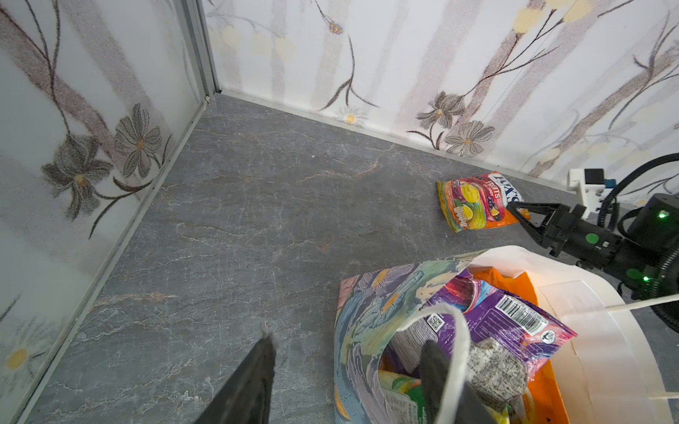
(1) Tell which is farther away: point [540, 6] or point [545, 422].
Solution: point [540, 6]
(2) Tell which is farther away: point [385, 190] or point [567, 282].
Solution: point [385, 190]
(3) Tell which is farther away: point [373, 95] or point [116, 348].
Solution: point [373, 95]
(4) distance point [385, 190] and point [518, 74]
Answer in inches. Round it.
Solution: 12
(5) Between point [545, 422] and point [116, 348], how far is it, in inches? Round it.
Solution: 18
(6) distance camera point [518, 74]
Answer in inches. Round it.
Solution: 18
